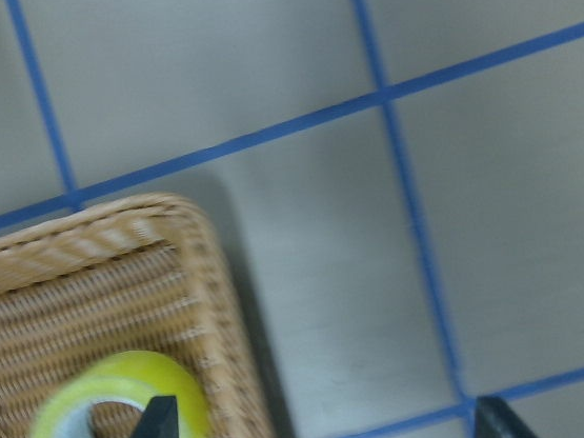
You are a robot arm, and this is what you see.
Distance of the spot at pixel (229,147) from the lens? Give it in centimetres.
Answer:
It's about 36.9cm away.
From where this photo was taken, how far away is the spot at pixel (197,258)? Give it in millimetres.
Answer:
About 332mm from the camera.
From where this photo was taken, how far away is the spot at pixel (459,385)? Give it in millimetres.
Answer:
378mm or so.
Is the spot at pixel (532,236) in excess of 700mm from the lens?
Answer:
No
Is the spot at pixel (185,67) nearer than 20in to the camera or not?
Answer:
Yes
